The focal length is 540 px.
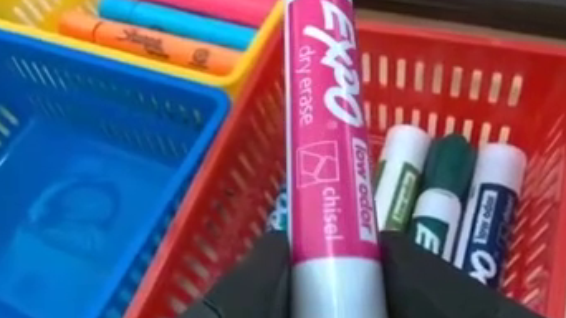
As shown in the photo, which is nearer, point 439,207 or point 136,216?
point 439,207

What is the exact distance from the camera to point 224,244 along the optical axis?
0.19m

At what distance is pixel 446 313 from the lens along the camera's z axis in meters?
0.07

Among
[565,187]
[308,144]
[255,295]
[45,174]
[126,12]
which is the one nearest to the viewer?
[255,295]

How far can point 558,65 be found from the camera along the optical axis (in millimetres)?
180

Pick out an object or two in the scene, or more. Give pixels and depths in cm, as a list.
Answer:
- pink marker (320, 120): 10.8 cm
- red basket (528, 139): 20.3 cm
- blue basket (15, 187): 26.3 cm

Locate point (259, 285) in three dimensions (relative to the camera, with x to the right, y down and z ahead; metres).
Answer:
(-0.004, 0.019, 0.079)

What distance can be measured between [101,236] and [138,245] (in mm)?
79

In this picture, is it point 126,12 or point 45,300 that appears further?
point 126,12

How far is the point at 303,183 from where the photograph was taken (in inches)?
4.05

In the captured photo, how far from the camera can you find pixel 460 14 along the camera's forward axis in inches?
10.51

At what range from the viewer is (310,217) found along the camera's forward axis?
98 millimetres

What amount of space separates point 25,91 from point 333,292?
0.23 m

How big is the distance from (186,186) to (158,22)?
0.13 m

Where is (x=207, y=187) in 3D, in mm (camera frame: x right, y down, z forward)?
(-25, 10, 179)

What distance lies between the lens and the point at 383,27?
0.669ft

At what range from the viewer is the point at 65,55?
226 millimetres

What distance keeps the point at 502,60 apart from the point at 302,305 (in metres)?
0.14
